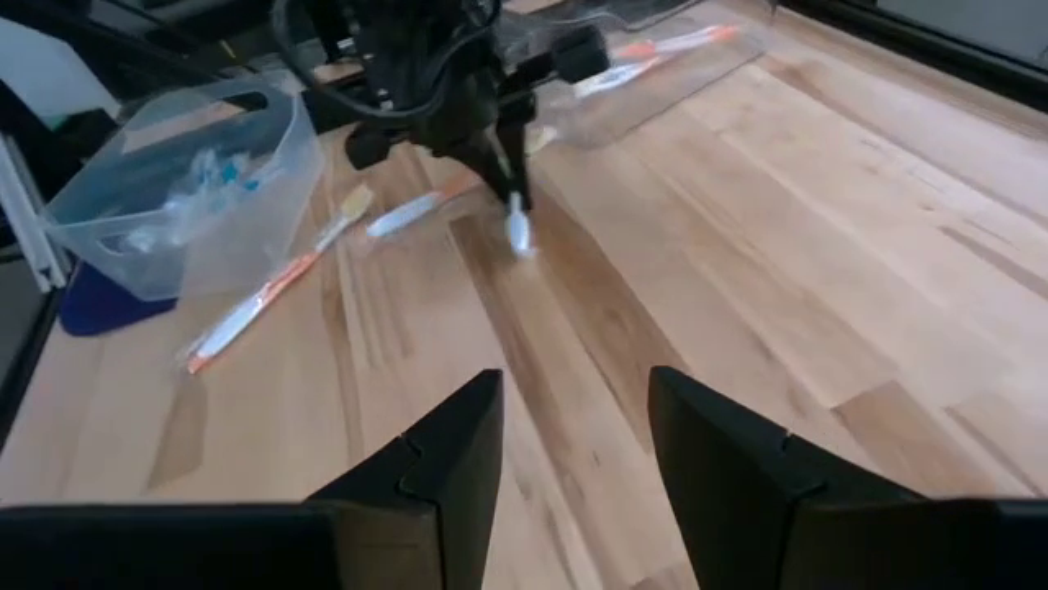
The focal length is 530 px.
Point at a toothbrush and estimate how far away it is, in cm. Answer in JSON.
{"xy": [220, 336], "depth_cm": 35.8}
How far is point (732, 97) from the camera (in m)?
0.450
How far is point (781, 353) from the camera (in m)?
0.278
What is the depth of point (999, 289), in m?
0.278
